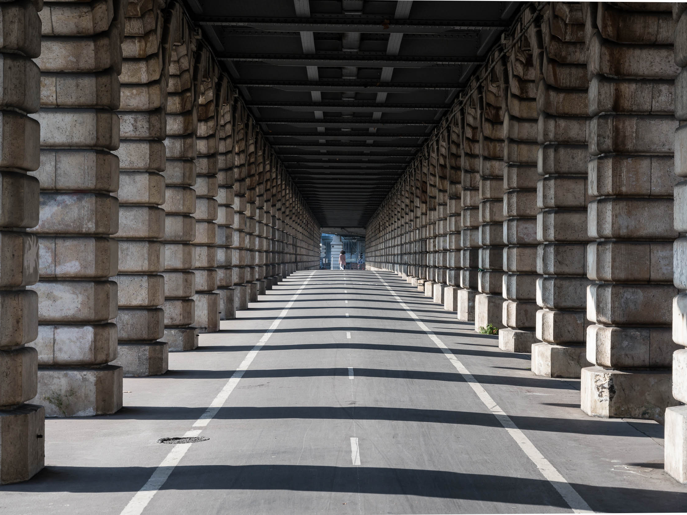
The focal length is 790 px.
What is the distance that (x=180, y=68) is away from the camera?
1959 cm

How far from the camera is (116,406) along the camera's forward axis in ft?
40.6

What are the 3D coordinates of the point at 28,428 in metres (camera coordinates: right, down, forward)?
(-3.48, 1.88, 8.69)

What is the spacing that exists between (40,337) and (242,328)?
1300 centimetres

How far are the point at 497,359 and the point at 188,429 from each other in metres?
9.58

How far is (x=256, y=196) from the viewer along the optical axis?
132 ft

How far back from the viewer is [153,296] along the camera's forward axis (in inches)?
638

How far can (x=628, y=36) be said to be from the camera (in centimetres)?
1280

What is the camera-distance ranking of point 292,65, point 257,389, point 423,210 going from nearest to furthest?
point 257,389, point 292,65, point 423,210

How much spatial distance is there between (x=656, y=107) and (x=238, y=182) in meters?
22.7

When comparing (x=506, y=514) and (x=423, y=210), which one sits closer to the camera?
(x=506, y=514)

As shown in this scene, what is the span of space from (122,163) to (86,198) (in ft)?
12.9

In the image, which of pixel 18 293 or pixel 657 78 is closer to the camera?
pixel 18 293

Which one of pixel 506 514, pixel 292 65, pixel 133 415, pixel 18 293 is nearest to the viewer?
pixel 506 514

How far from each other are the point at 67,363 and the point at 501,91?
48.4 ft

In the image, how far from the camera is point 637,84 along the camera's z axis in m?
12.9

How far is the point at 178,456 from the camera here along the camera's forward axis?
31.4ft

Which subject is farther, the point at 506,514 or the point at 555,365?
the point at 555,365

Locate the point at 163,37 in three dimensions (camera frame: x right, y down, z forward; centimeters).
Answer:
(-390, -478, 1708)

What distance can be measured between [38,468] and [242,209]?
25.0m

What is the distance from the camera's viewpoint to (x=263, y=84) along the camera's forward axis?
1080 inches

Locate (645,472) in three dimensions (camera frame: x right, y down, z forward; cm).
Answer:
(350, 249, 912)

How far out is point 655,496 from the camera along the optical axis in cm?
813
